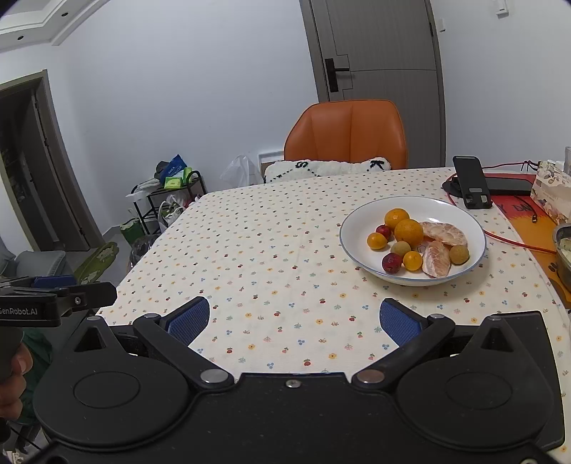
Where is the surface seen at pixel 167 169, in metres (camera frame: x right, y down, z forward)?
(-0.977, -0.514, 1.864)

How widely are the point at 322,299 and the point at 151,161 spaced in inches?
87.65

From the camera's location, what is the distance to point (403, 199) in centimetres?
41.2

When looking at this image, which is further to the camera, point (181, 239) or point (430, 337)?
point (181, 239)

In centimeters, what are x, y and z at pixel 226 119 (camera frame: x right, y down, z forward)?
(-48.5, -84.8, 176.9)

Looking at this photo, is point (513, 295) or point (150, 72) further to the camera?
point (150, 72)

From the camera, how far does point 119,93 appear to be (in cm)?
167.9

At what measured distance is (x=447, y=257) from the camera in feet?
0.998

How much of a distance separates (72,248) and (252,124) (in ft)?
8.509

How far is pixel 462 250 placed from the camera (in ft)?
0.940

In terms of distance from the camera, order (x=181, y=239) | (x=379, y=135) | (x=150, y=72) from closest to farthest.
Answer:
1. (x=181, y=239)
2. (x=379, y=135)
3. (x=150, y=72)

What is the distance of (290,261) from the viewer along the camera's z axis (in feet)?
1.287

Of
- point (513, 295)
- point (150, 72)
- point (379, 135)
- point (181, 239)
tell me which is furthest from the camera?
point (150, 72)

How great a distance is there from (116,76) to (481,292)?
2.614 meters

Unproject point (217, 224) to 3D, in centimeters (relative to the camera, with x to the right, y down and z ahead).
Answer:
(-16.1, -2.5, 54.6)

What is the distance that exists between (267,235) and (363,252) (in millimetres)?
180

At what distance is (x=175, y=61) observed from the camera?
1.536 meters

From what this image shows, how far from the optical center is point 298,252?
16.05 inches

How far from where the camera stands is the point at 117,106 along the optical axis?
1745 millimetres

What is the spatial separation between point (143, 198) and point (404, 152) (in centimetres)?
214.1

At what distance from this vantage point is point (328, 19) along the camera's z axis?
1291mm

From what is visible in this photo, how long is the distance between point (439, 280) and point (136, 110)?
237.3 centimetres

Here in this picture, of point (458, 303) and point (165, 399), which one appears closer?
point (165, 399)
